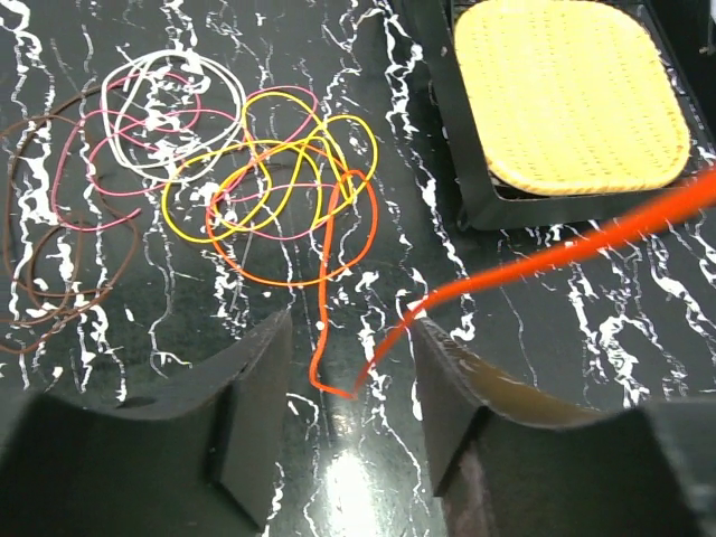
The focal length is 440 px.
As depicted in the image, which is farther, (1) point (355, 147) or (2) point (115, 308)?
(1) point (355, 147)

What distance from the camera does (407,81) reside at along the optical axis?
1.416 ft

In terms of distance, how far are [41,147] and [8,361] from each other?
0.175 m

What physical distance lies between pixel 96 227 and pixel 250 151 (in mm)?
138

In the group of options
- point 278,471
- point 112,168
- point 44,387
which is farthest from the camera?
point 112,168

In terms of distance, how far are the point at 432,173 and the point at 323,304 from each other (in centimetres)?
16.0

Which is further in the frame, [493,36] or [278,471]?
[493,36]

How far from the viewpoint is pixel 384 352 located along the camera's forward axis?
1.121 feet

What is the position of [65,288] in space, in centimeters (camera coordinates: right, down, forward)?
(-22.0, 1.2, 32.3)

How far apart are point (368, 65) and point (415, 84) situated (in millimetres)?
50

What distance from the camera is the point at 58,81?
0.376m

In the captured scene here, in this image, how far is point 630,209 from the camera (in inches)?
14.63

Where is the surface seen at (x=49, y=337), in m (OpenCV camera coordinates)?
(-0.223, 0.047, 0.311)

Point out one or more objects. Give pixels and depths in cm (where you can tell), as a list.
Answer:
- yellow woven mat [571, 90]: 39.7 cm
- cables [246, 168]

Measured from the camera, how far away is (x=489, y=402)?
0.072 m

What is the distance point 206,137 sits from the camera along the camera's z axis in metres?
0.380

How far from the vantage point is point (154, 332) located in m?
0.323

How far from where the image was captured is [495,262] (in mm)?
382
